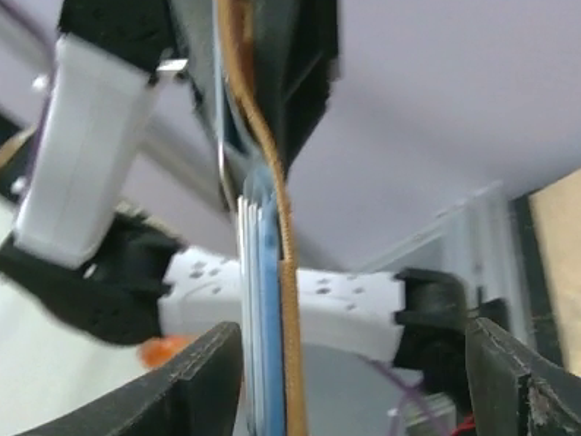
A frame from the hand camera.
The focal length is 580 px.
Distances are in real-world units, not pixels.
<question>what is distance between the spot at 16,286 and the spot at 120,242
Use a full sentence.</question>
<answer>Taking depth into account, the spot at 16,286 and the spot at 120,242 are 83 mm apart.</answer>
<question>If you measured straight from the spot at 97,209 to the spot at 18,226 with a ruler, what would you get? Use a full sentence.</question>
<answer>The distance separating the spot at 97,209 and the spot at 18,226 is roughly 63 mm.</answer>
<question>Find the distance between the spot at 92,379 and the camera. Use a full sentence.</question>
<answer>The spot at 92,379 sits 2769 mm from the camera.</answer>
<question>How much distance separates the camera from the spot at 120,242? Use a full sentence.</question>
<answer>The spot at 120,242 is at a depth of 491 mm.</answer>
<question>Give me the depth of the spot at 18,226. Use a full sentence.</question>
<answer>The z-distance from the camera to the spot at 18,226 is 439 mm.</answer>
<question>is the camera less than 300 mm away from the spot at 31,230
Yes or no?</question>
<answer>No</answer>
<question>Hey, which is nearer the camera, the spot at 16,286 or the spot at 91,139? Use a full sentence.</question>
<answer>Of the spot at 16,286 and the spot at 91,139, the shallower in depth is the spot at 91,139.</answer>
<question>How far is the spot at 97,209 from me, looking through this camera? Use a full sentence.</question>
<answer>The spot at 97,209 sits 424 mm from the camera.</answer>
